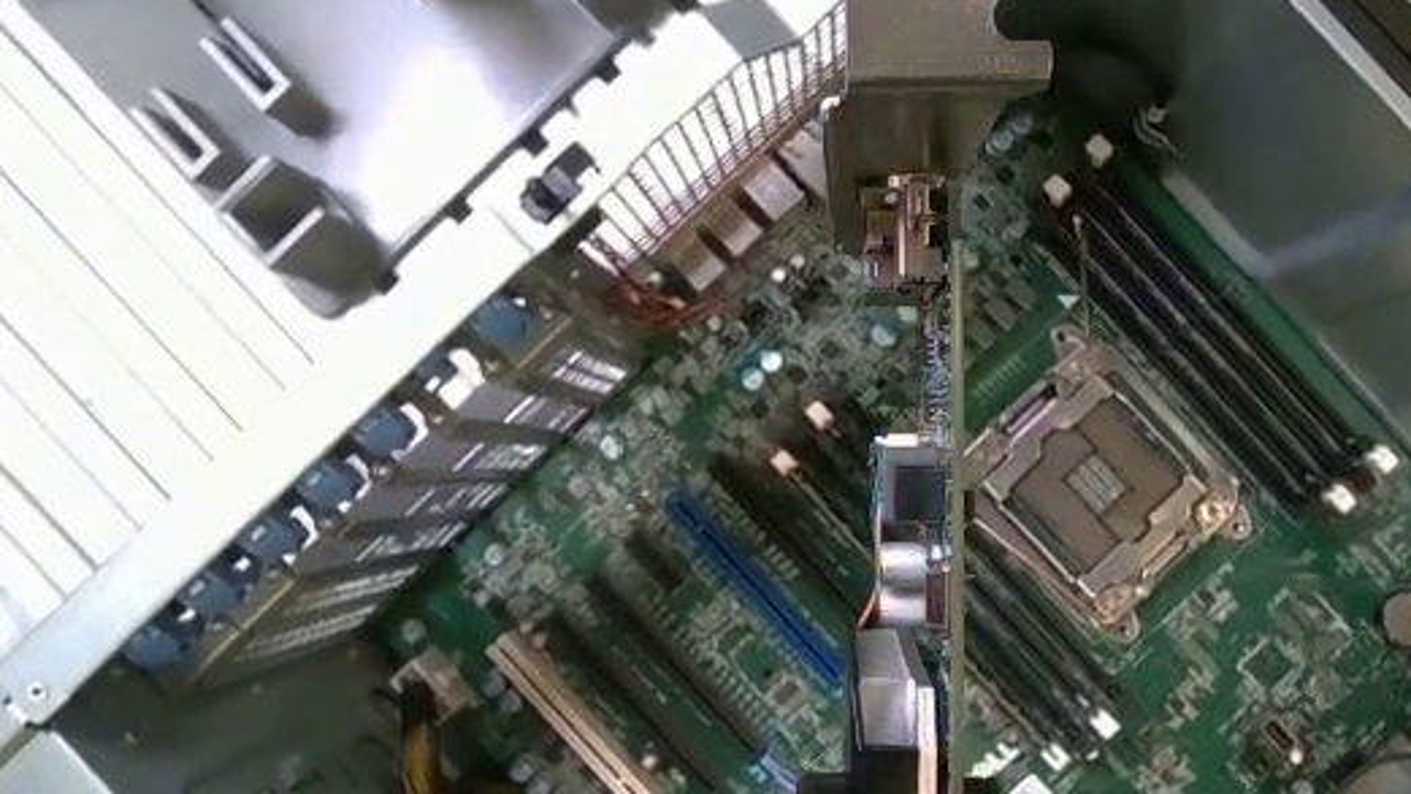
[request] Looking at the processor socket, how wide is it in millimeters?
[reply] I'd say 81 mm.
[request] what depth is the motherboard at
In millimeters, please.
[reply] 387 mm or so.
[request] How far is the processor socket from where the picture was taken in millimeters?
[reply] I'd say 386 mm.
